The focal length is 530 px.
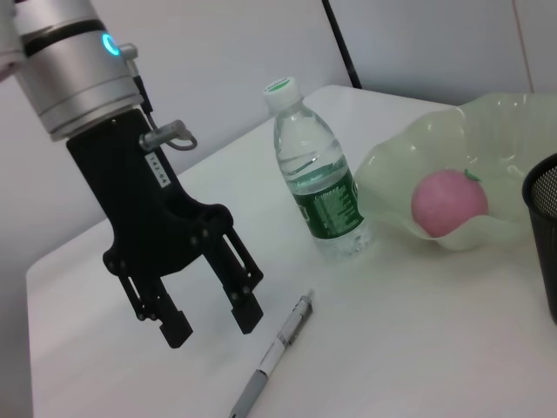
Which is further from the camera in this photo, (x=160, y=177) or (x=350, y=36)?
(x=350, y=36)

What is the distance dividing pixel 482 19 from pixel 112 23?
1.661 feet

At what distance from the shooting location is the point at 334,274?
49.9 centimetres

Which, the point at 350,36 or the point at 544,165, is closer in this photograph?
the point at 544,165

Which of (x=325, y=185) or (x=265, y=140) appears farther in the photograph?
(x=265, y=140)

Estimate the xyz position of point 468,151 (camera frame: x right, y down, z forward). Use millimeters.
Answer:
(190, -60, 548)

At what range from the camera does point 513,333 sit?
0.369m

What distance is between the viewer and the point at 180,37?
2.672ft

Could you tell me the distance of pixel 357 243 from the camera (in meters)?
0.506

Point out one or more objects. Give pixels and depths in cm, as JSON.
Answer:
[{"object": "pale green fruit plate", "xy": [487, 147], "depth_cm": 53.9}, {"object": "silver pen", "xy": [276, 350], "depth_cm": 44.1}, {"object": "green label", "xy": [332, 212], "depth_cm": 48.1}, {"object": "pink peach", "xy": [448, 199], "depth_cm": 43.4}]

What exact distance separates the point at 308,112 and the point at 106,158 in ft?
0.633

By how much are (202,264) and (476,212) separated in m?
0.317

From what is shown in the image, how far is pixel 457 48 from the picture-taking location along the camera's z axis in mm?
648

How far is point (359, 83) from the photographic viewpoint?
36.47 inches

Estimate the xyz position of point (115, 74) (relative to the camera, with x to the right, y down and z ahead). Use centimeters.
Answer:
(-10.5, -8.4, 33.0)

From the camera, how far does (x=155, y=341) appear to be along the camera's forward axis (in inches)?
20.80

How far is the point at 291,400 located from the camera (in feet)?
1.310

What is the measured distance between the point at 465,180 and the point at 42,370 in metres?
0.472
